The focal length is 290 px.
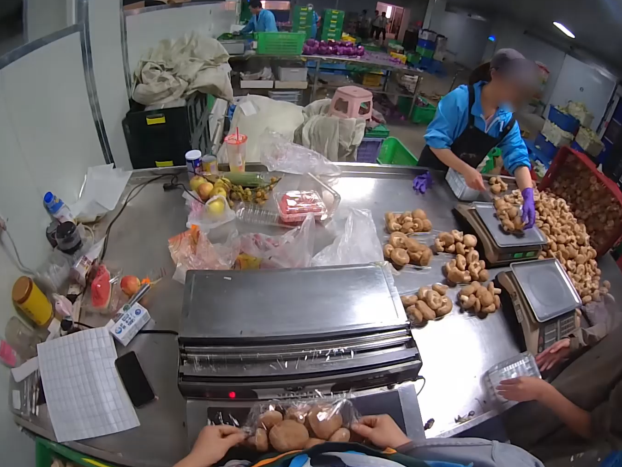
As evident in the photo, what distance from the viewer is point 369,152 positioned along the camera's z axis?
2.29m

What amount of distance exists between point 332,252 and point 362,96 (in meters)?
1.62

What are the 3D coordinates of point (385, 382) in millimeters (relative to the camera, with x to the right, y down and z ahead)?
(152, 313, 524)

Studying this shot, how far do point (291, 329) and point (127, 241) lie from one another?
0.76 m

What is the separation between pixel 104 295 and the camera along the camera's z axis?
0.66 m

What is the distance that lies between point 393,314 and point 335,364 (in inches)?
7.03

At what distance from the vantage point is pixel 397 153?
3.04 meters

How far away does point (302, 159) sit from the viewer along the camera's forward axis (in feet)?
3.75

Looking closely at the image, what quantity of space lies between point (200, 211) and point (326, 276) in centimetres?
55.7

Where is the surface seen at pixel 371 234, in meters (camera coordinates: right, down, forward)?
(0.201, 0.005, 0.937)

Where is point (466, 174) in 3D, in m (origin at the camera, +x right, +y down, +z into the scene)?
(0.697, -0.269, 1.124)

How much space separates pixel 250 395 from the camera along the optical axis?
488mm

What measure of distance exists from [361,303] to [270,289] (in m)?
0.20

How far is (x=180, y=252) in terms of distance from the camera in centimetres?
78.0

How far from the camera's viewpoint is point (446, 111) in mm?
1123

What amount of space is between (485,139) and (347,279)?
1.10 meters

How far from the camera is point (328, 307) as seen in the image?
1.935 ft

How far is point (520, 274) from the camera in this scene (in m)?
0.83
